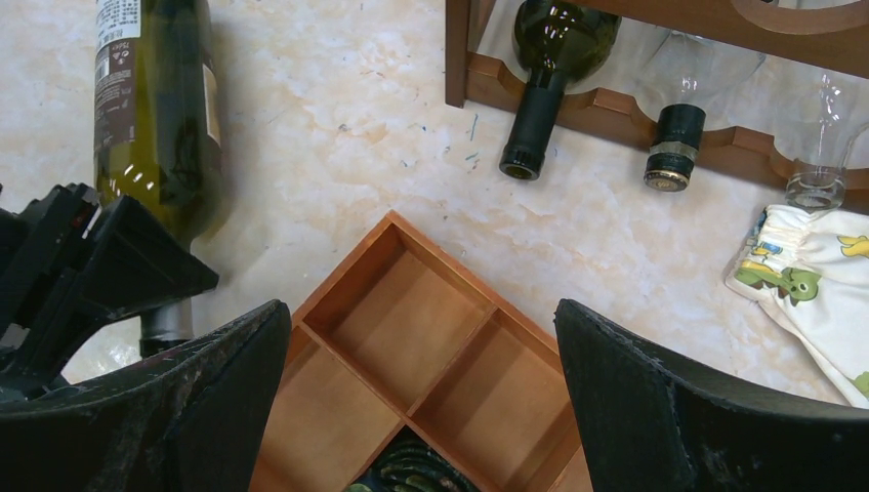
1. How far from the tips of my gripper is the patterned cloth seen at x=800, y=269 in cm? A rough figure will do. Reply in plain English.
The patterned cloth seen at x=800, y=269 is 28 cm away.
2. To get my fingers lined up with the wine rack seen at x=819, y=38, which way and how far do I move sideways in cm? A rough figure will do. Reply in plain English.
That's 19 cm right.
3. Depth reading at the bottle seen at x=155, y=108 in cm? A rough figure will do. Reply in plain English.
Approximately 27 cm.
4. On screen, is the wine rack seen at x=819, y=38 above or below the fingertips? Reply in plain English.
The wine rack seen at x=819, y=38 appears above the fingertips in the image.
